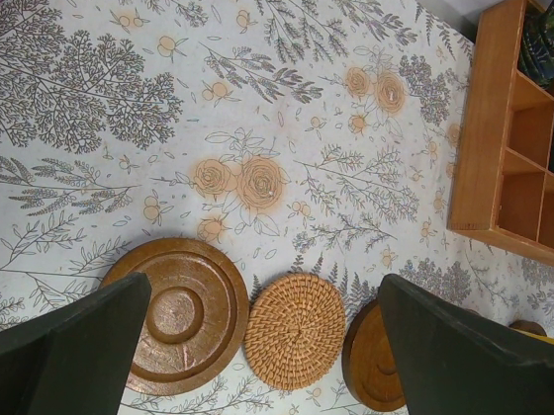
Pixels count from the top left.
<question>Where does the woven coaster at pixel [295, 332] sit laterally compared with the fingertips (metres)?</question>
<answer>About 0.023 m right.</answer>
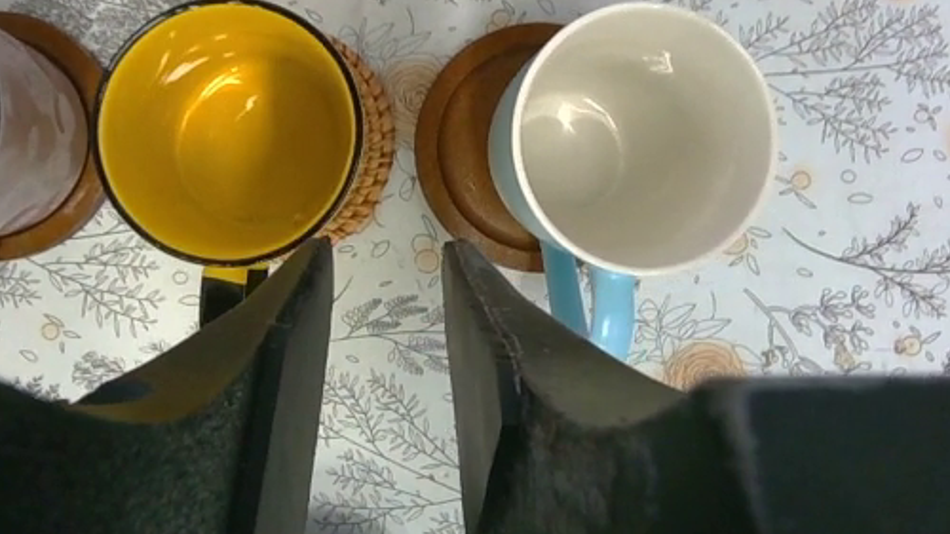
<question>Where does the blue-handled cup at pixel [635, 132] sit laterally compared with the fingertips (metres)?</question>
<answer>About 0.104 m right.</answer>
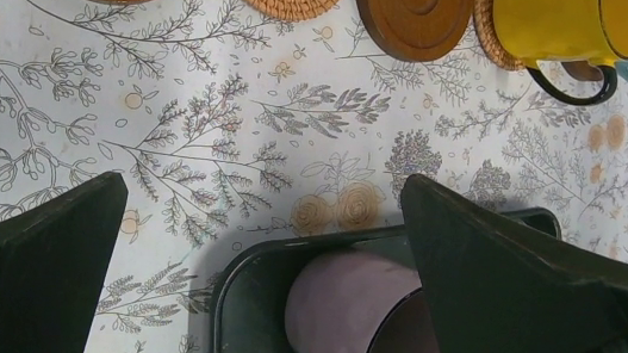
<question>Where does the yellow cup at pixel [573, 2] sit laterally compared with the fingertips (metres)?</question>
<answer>About 0.210 m right.</answer>
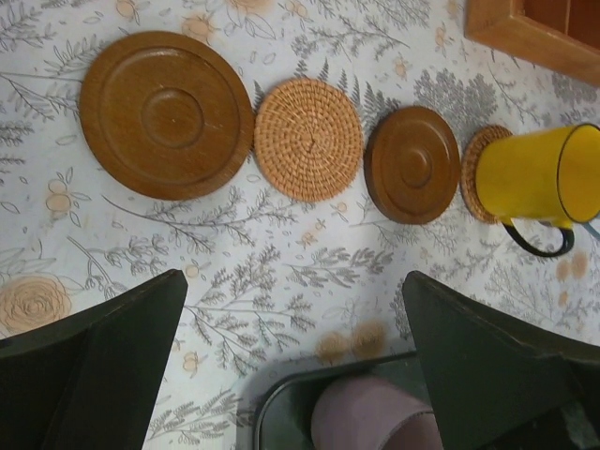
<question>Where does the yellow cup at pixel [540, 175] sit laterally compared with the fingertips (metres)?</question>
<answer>About 0.209 m right.</answer>
